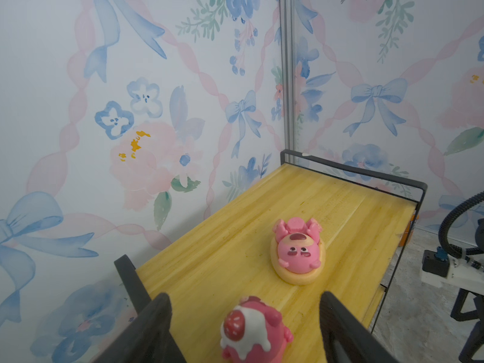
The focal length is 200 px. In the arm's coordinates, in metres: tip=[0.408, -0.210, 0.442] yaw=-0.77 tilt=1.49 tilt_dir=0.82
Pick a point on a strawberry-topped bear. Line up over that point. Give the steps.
Strawberry-topped bear: at (253, 333)
Spot straight below the gripper: (254, 340)
Offset right in the picture ≈ -0.001 m
Offset up in the picture ≈ 0.002 m
Picture right, in the arm's axes = (cos(yaw), sin(yaw)) = (cos(-0.77), sin(-0.77)) = (0.718, -0.696)
Picture up, in the arm's axes = (-sin(yaw), cos(yaw)) = (0.696, 0.718)
Move = offset right * picture right + offset up * picture up = -0.001 * (0.718, -0.696) + 0.002 * (0.696, 0.718) = (0.001, 0.002) m
Target = tip + move = (0.408, -0.210) + (0.001, 0.002) = (0.409, -0.208) m
Distance to move = sqrt(0.001^2 + 0.002^2) = 0.002 m
Lined up already (within 0.02 m)? 0.002 < 0.02, so yes
